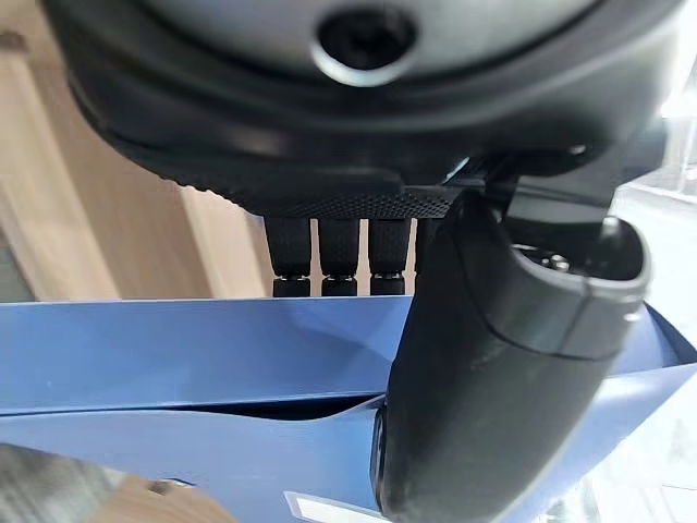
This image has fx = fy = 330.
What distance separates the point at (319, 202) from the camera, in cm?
9.2 centimeters

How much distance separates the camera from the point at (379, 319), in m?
0.112 meters

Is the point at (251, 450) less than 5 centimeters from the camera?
No

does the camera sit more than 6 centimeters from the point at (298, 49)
No

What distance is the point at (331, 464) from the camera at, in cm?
11.7 centimeters

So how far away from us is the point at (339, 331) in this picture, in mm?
110 millimeters

